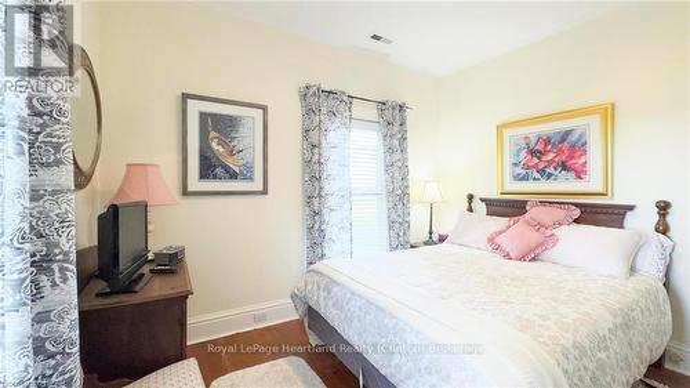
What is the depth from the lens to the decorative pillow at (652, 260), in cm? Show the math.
Edge pixels: (660, 233), (646, 276)
True size parallel to the image plane ≈ 32.2 cm
Size in pixels = √((660 − 646)² + (276 − 233)²) = 45 px
Focal length ≈ 320 px
Depth = focal length × true size ÷ size in pixels = 320 × 32.2 ÷ 45 = 229.0 cm
